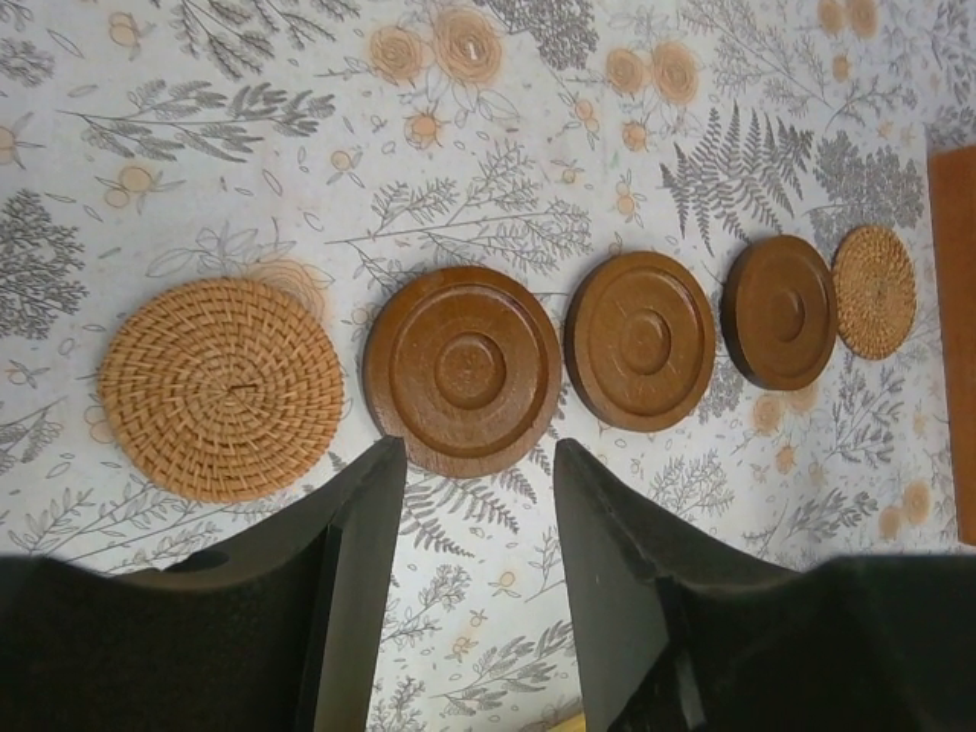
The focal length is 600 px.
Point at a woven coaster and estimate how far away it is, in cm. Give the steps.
Pixel: (221, 377)
Endpoints: (185, 286), (261, 494)
Span in pixels = √((261 − 185)² + (494 − 286)²) = 221 px
Real span ≈ 9.6 cm
Distance from the camera = focal length × real span / span in pixels = 600 × 9.6 / 221 = 26.1 cm
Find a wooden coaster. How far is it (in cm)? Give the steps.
Pixel: (462, 372)
Endpoints: (390, 299), (537, 439)
Span in pixels = √((537 − 390)² + (439 − 299)²) = 203 px
Real span ≈ 10.8 cm
Distance from the camera = focal length × real span / span in pixels = 600 × 10.8 / 203 = 31.9 cm
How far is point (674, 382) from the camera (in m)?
0.368
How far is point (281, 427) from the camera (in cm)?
26.7
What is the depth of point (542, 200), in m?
0.335
